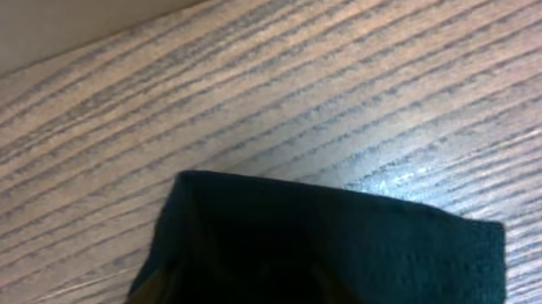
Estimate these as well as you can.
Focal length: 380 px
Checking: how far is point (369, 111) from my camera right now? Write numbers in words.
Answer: twelve centimetres
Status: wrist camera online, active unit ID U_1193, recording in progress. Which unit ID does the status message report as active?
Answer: U_1193
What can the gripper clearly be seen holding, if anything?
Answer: Nothing clearly visible
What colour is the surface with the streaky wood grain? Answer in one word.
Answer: Brown
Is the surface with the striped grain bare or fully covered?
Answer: It is mostly bare, with a dark item covering part of it.
